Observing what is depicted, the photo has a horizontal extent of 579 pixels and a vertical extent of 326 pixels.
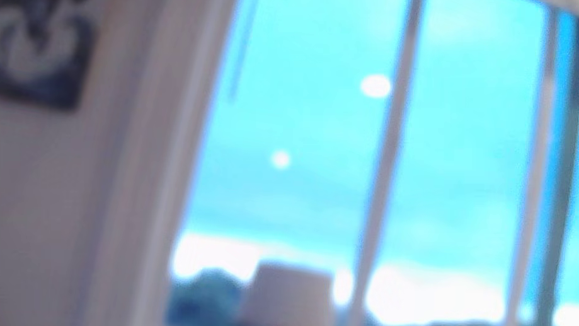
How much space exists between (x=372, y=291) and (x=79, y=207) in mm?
609

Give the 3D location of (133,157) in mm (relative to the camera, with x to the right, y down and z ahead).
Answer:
(-292, -12, 1435)

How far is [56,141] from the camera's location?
1.41m

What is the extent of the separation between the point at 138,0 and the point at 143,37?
0.260ft

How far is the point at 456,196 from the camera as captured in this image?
5.335 ft

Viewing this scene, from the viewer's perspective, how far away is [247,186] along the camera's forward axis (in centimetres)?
152.7

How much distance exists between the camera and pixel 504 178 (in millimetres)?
1653

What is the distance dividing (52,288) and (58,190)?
0.598 ft

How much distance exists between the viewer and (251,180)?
5.020 feet

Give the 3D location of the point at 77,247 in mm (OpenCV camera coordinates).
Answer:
(-394, 152, 1393)

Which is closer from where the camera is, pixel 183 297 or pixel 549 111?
pixel 183 297

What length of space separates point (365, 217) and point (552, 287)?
473mm

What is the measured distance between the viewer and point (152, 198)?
4.699 ft

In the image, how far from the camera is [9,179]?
1.38 meters

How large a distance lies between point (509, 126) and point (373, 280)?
1.520 feet

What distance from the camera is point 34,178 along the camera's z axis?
54.75 inches

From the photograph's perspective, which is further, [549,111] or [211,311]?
[549,111]

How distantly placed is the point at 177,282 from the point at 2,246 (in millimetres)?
346

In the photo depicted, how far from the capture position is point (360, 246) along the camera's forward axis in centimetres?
155.7

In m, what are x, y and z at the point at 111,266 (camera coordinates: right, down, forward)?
(-0.329, 0.188, 1.400)
